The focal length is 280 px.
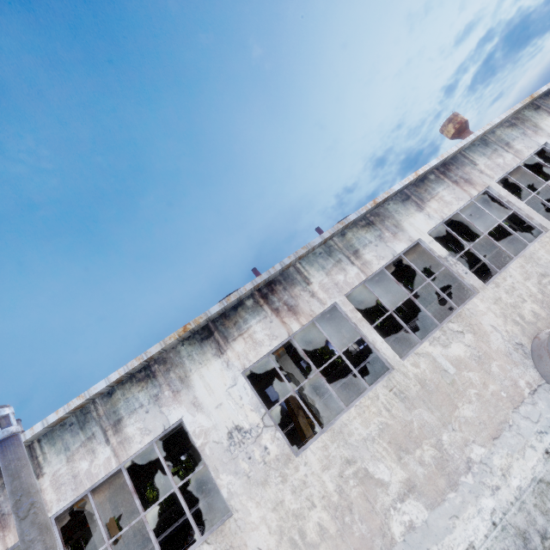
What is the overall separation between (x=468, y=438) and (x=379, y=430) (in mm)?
2393

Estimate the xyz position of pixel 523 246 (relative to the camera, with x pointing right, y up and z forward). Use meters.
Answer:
(27.97, 3.24, 30.92)

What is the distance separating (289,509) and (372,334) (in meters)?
5.09

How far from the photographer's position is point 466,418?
301 inches

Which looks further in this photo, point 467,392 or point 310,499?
point 467,392

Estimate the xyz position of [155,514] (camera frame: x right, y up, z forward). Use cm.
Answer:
(-1206, -2408, 2767)

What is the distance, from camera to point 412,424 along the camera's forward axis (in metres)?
7.58

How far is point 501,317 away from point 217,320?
908cm

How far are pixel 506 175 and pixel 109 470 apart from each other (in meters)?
17.3

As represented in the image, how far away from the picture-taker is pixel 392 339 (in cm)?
2469

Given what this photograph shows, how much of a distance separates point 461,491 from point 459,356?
3.43 metres

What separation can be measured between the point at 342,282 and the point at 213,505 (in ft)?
74.2

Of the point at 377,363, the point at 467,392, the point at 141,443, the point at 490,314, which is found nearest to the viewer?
the point at 141,443

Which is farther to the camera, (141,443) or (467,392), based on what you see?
(467,392)

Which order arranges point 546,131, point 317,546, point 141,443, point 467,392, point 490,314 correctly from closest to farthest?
point 317,546
point 141,443
point 467,392
point 490,314
point 546,131

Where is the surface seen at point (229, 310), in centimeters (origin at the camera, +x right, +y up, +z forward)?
(-149, -116, 891)

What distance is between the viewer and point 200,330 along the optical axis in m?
8.64

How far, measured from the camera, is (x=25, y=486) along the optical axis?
3350 mm

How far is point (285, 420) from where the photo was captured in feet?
78.2

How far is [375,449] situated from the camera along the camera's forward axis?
7340 millimetres

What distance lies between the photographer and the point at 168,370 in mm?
8148

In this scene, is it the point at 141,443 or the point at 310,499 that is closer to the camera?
the point at 310,499

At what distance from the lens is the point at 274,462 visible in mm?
7215
